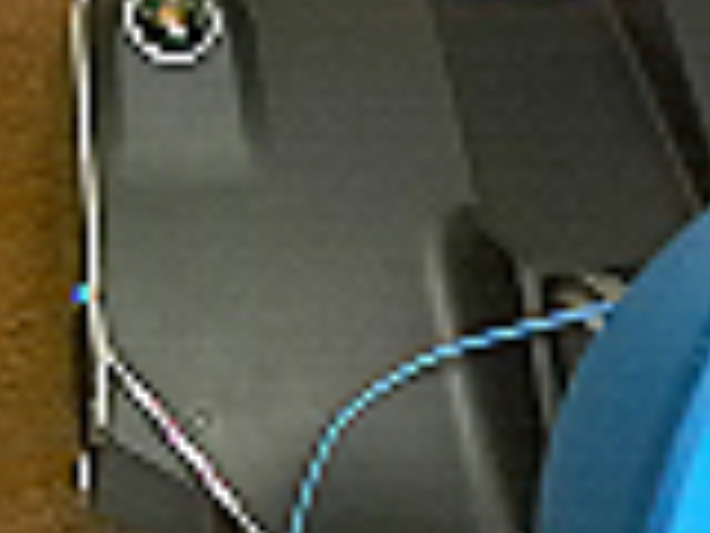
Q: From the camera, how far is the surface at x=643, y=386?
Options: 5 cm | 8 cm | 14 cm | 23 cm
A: 14 cm
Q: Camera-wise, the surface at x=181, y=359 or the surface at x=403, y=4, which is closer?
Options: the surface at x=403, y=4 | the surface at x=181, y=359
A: the surface at x=181, y=359
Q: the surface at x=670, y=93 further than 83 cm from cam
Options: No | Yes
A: No
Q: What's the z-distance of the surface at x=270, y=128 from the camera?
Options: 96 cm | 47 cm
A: 47 cm
